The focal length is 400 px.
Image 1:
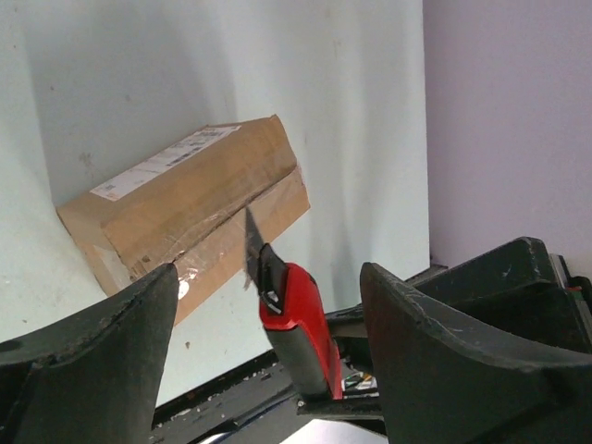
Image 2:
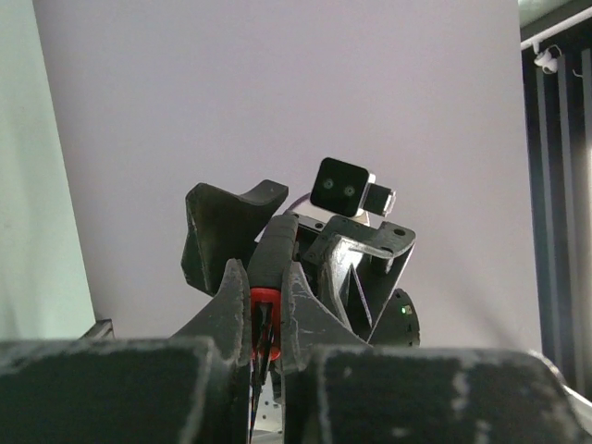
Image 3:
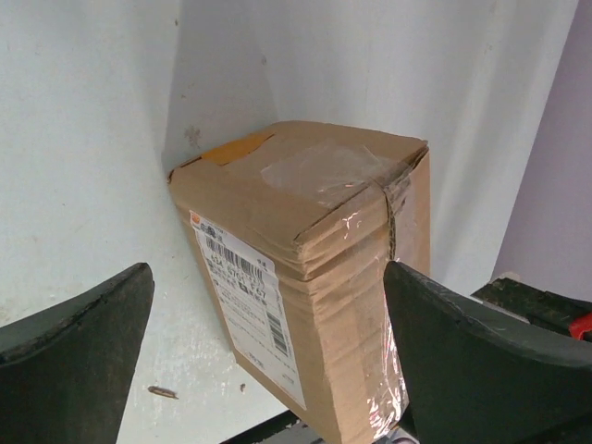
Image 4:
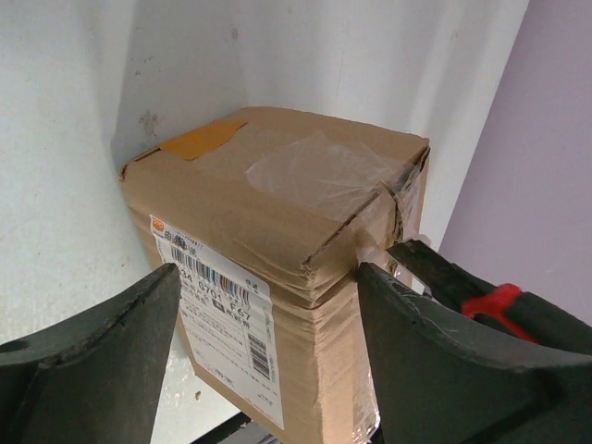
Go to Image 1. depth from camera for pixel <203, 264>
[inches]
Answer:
11.8
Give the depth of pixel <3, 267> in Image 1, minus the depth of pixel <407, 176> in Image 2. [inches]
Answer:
-20.7
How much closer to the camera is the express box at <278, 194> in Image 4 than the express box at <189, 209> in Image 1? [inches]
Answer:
5.1
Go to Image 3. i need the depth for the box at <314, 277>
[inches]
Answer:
6.7
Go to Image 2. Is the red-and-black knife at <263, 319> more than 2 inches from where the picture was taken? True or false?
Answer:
true
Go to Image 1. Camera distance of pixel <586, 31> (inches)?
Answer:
23.8
